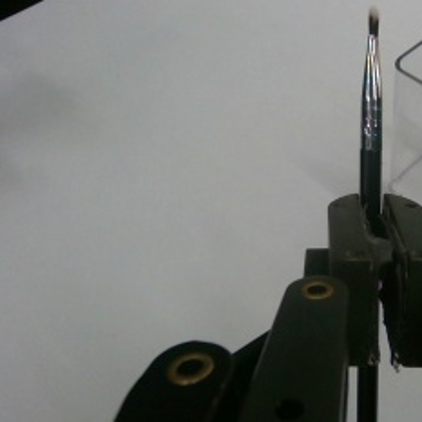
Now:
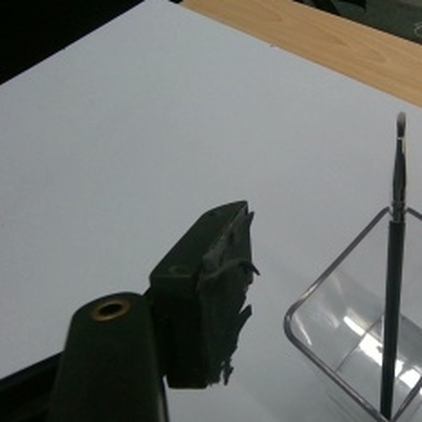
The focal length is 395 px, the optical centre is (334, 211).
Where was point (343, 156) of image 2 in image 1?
[406, 38]
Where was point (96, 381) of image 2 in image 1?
on the gripper
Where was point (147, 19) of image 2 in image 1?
out of view
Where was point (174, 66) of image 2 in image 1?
out of view
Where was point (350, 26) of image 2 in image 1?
out of view
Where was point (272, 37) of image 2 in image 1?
out of view
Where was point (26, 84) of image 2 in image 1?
out of view
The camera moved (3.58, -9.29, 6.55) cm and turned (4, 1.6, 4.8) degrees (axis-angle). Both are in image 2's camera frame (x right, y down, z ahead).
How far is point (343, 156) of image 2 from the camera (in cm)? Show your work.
Same point in image 1: (406, 38)
Lens distortion: small
With the camera's turn undone = (406, 38) rotated by (-4, -1.6, -4.8) degrees = (380, 66)
Disparity in y = 66 − 156 = -90 px
Pixels from centre = 66 − 211 = -145 px
Depth = (focal length × move down − pixels from centre × move ahead) / disparity = (395 × (-9.29) − (-145) × 6.55) / (-90) = (-3669.55 − (-949.75)) / (-90) = -2719.8 / (-90) = 30.2 cm
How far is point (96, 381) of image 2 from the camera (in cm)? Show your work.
Same point in image 1: it moves with the camera, so can't triangulate
Depth ≈ 5.2 cm
